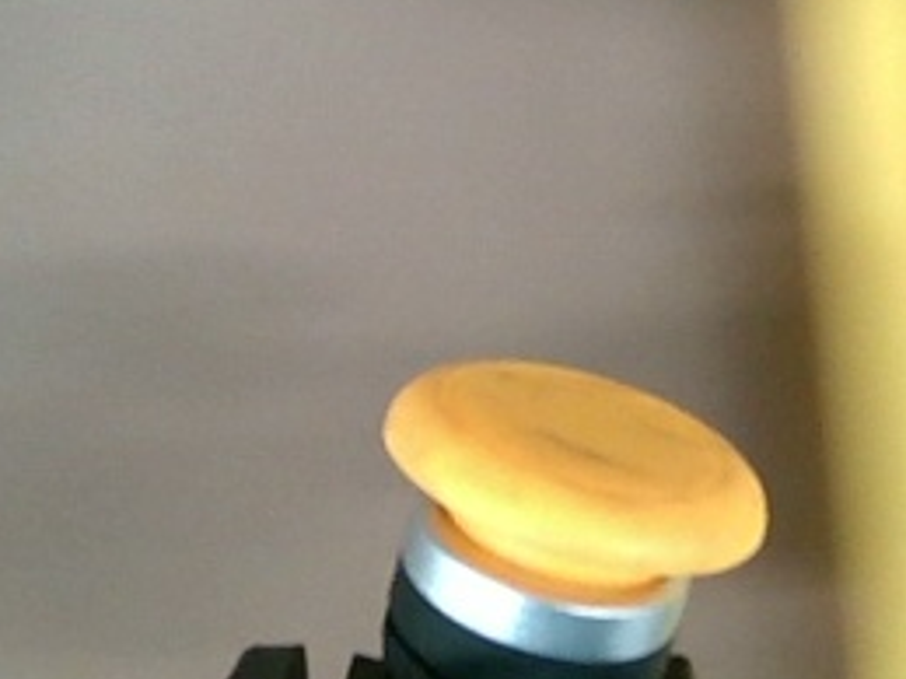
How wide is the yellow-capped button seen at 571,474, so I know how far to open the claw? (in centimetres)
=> 4.0 centimeters.
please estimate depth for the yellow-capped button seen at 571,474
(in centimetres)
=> 13.3 centimeters.
